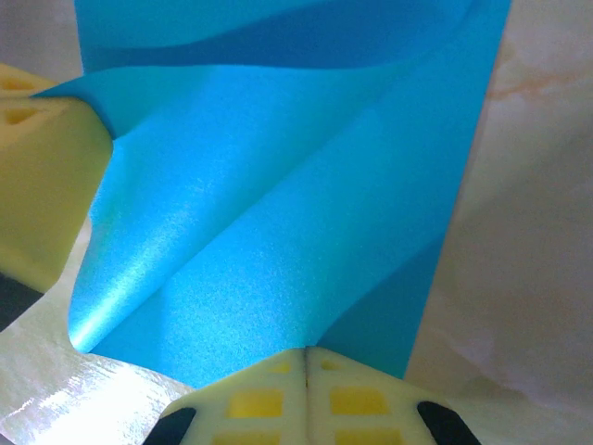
whats closer to the camera the spot at pixel <67, 402> or the spot at pixel <464, 408>

the spot at pixel <464, 408>

In this picture, how far from the camera is the spot at pixel <308, 264>? (in inches) Round it.

3 inches

Looking at this photo, what's the depth of the spot at pixel <334, 57>? (in inches) Round it.

3 inches

Along the viewing direction, how far away is the spot at pixel <384, 365>? (in inches) Round it.

3 inches

Estimate, in the real 3D scene, the distance from the spot at pixel <67, 402> to the spot at pixel <334, 57>. (in inches) Round it.

8 inches

Please give distance of the spot at pixel <384, 365> from the spot at pixel <460, 307>. (in inches) Round it.

1 inch

Work out how far the spot at pixel <448, 221> is from the camera's viewpoint. (in inches) Round it.

3 inches

